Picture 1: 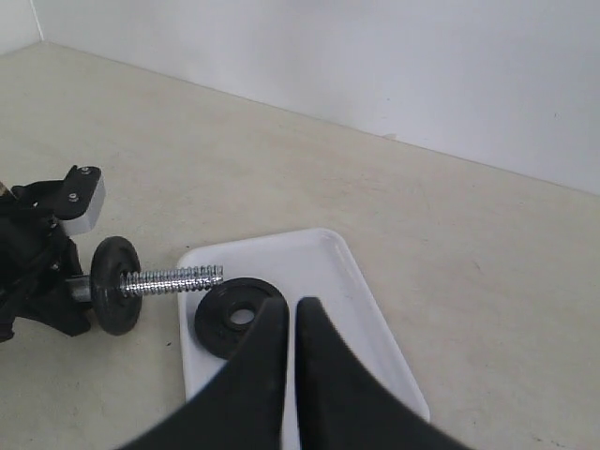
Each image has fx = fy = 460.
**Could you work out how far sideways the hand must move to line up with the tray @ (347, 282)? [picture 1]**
Right by 0.058 metres

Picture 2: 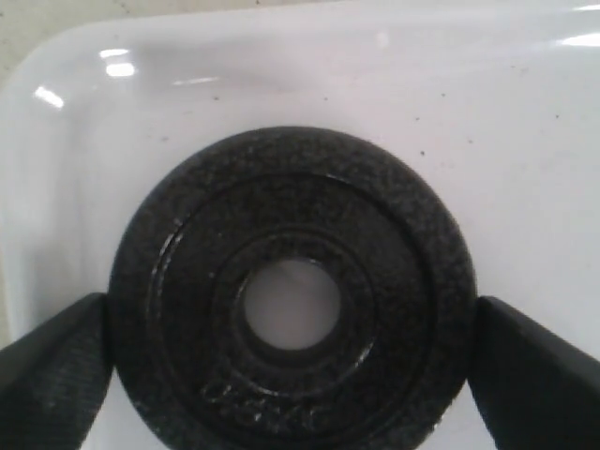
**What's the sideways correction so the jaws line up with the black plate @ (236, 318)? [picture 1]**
Left by 0.058 metres

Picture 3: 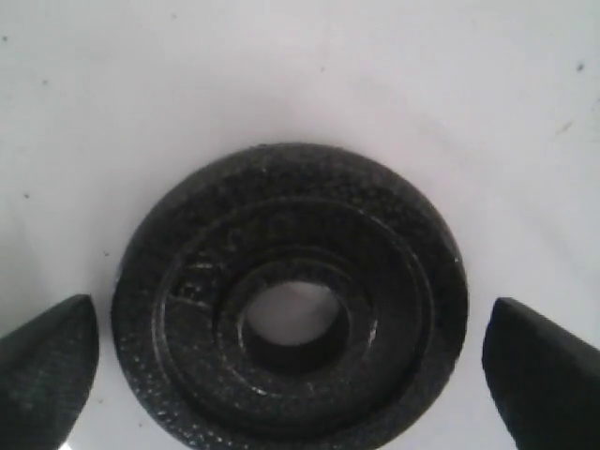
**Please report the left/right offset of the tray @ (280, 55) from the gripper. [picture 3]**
Left by 0.004 metres

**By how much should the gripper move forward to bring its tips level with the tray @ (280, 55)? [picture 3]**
0.019 metres

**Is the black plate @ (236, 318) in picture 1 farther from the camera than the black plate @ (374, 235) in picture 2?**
Yes

